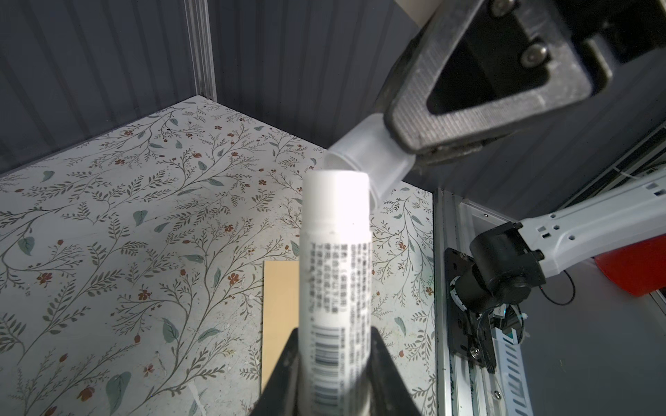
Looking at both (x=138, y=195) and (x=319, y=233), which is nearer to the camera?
(x=319, y=233)

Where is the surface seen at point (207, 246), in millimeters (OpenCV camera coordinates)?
(-198, 56, 367)

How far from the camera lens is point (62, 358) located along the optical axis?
0.244 m

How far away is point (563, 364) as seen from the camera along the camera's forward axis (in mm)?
381

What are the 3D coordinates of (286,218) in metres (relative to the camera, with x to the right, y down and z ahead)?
(-0.088, 0.018, 0.444)

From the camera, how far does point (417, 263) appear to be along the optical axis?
1.476 feet

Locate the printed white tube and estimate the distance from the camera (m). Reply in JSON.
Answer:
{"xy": [336, 269], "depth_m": 0.069}

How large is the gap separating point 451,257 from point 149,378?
49.2 cm

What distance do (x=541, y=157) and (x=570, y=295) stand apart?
28.3 centimetres

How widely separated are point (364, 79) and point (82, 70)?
1.804 ft

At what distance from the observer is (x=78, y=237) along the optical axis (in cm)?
32.7

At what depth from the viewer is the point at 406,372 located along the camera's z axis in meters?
0.317

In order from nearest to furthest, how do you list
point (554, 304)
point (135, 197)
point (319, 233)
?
point (319, 233)
point (135, 197)
point (554, 304)

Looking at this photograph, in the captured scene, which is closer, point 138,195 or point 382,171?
point 382,171

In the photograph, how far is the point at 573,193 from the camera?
55.4 cm

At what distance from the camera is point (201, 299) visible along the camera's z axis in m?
0.314

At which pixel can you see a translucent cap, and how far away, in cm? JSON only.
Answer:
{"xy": [368, 158], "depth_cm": 7.6}

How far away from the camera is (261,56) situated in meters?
0.598

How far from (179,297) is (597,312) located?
768 mm
